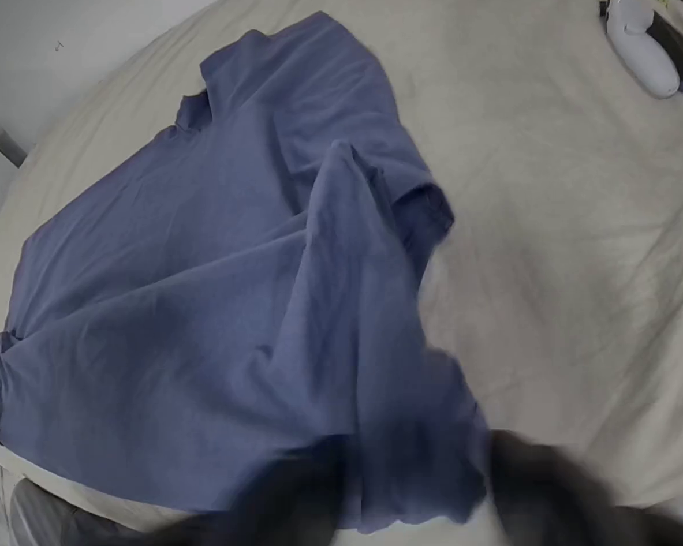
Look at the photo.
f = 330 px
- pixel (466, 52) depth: 0.21 meters
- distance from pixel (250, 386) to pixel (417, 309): 0.12 meters
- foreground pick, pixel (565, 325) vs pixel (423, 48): pixel (565, 325)
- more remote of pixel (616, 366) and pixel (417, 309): pixel (417, 309)
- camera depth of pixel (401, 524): 0.12 meters
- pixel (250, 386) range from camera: 0.20 meters
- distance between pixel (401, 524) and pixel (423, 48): 0.33 meters
